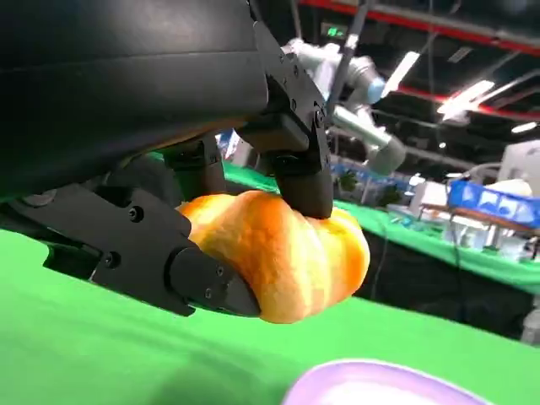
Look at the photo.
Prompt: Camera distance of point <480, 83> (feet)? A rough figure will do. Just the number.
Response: 17

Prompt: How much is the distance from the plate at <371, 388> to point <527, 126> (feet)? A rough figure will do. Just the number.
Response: 22

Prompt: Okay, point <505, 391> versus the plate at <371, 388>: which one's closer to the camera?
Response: plate at <371, 388>

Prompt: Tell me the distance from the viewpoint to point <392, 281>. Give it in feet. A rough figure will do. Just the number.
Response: 3

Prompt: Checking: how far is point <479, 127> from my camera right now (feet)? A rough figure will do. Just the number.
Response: 18

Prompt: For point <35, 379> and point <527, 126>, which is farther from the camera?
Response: point <527, 126>

